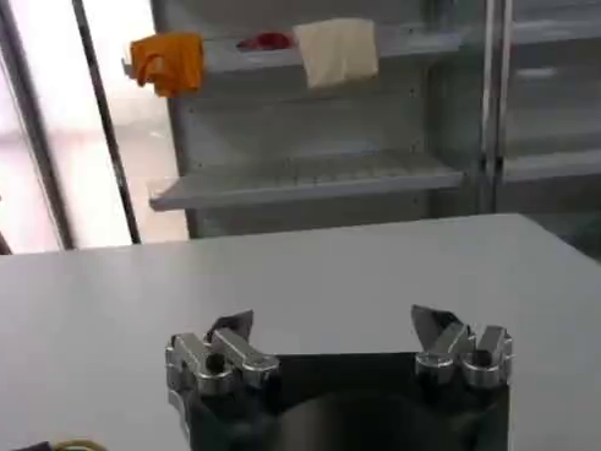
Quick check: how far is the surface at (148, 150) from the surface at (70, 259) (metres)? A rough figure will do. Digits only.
1.2
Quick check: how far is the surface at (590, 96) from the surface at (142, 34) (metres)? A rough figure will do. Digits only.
1.7
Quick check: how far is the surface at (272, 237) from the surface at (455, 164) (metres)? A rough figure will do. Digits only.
0.8
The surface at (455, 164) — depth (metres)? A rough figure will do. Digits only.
1.2
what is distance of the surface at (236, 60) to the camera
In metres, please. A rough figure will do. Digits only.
1.1
